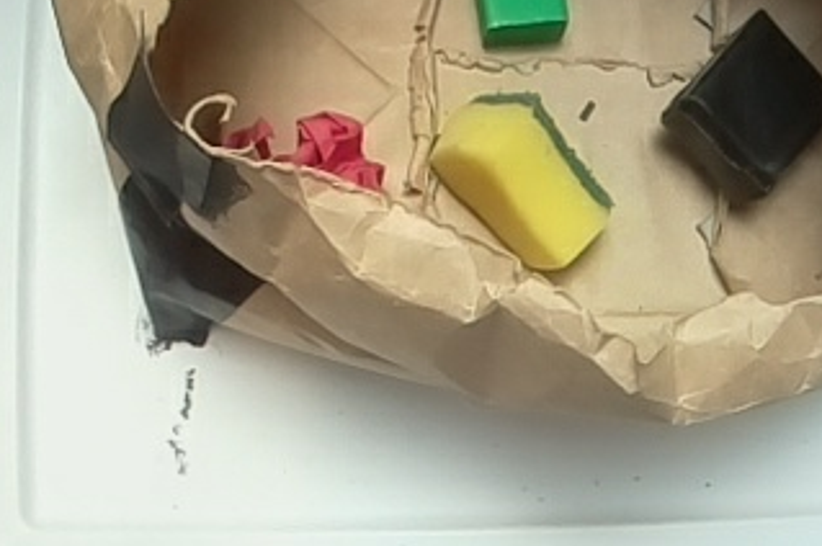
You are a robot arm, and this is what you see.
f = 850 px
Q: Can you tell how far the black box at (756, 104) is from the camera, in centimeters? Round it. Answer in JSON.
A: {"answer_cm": 27}
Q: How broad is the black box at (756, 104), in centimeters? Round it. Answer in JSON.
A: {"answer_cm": 5}
